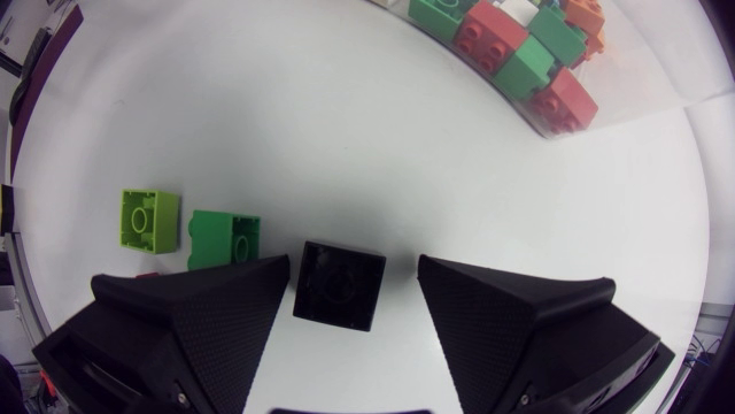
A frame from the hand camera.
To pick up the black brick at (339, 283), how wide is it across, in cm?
3.1 centimetres
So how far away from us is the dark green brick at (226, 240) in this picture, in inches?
3.5 inches
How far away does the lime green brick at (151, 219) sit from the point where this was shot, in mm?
104 millimetres
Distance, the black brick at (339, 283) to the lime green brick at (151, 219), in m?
0.102 metres
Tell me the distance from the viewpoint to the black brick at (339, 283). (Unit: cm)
9.7 centimetres
